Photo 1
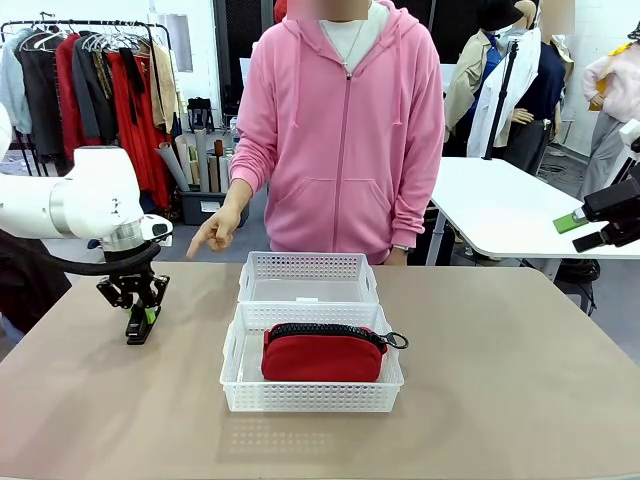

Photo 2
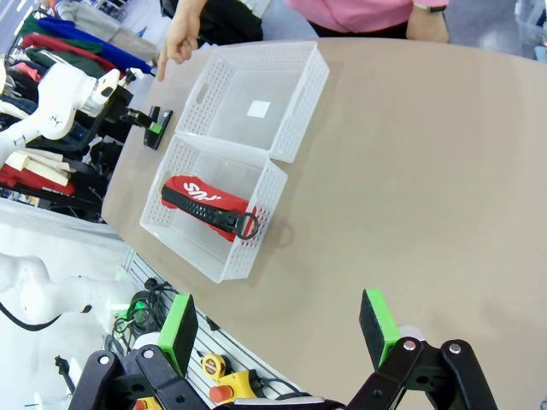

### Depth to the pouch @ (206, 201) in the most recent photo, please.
Maybe 51.1 centimeters.

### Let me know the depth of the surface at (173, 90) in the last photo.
Looks like 84.8 centimeters.

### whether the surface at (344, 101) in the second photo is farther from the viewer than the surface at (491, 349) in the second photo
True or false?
True.

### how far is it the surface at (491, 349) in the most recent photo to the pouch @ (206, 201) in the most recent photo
About 47.9 centimeters, straight-line.

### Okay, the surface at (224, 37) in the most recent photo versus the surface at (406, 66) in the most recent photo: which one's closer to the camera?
The surface at (406, 66) in the most recent photo is nearer.

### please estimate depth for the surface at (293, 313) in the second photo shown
Its depth is about 45.9 centimeters.

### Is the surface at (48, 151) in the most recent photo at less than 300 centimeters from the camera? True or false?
True.

